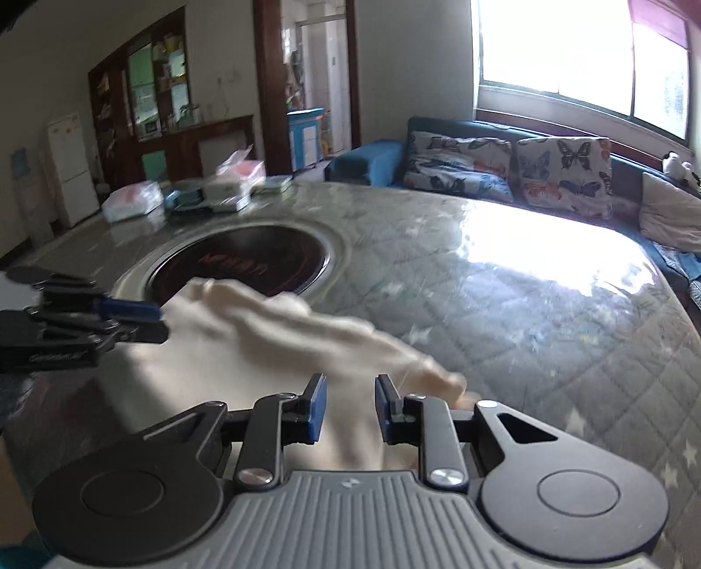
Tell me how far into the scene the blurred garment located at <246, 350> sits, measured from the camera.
240 mm
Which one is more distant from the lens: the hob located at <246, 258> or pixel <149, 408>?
the hob located at <246, 258>
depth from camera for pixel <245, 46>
1916 mm
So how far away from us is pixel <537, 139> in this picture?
1482 mm
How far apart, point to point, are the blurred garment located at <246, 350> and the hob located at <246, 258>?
194 mm
